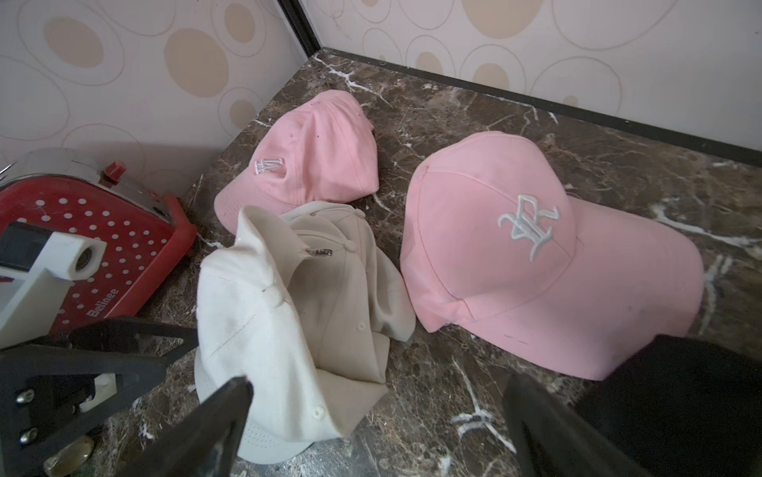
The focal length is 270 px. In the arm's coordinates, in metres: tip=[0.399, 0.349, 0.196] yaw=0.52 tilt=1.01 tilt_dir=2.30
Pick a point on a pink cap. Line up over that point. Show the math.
Pink cap: at (559, 275)
Going straight down, the gripper lands at: (440, 394)
Offset right in the image ≈ 0.109 m
Offset up in the image ≈ 0.079 m
Image right, in the arm's axes = (cos(yaw), sin(yaw)) = (cos(0.52), sin(0.52)) = (0.868, 0.497)
Image up, in the arm's axes = (-sin(yaw), cos(yaw)) = (-0.497, 0.868)
Move = offset right × image right + offset up × image up = 0.109 × (0.868, 0.497) + 0.079 × (-0.497, 0.868) = (0.055, 0.123) m
Target = tip + move = (0.399, 0.349) + (0.055, 0.123) = (0.454, 0.472) m
Length of the move = √(0.055² + 0.123²) = 0.135 m
Lined up to begin with (within 0.02 m)? 0.135 ≥ 0.02, so no
